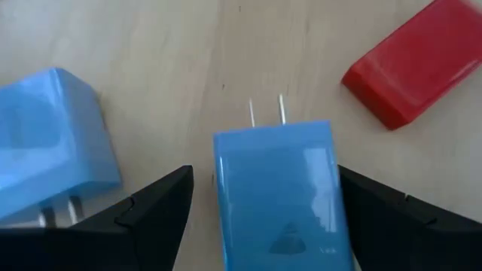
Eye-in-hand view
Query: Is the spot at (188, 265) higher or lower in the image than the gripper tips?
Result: The spot at (188, 265) is lower in the image.
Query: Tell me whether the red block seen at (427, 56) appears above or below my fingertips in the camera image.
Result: In the camera image, the red block seen at (427, 56) is above the fingertips.
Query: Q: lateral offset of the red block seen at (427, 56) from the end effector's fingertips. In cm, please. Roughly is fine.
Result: Roughly 7 cm right for the red block seen at (427, 56).
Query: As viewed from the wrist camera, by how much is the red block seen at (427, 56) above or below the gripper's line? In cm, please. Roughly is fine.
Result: That's 5 cm up, gripper frame.
